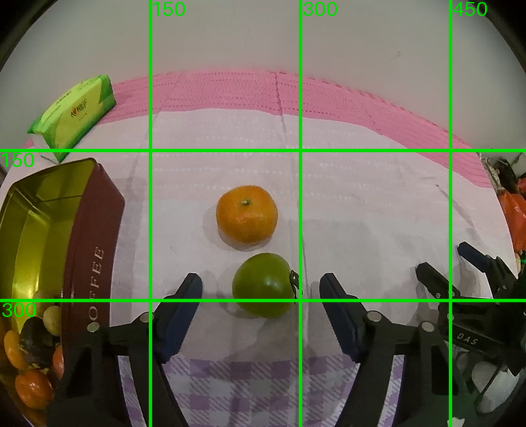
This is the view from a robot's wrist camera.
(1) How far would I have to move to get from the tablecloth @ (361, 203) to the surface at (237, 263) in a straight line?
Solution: roughly 12.4 centimetres
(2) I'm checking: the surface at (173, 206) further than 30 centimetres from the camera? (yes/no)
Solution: no
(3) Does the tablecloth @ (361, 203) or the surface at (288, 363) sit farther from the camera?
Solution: the tablecloth @ (361, 203)
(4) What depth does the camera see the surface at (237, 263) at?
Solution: roughly 13.7 centimetres
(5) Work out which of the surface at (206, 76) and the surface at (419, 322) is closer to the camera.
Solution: the surface at (419, 322)
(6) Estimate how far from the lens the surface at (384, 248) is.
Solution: roughly 15.3 centimetres
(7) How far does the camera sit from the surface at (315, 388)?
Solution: roughly 10.1 centimetres
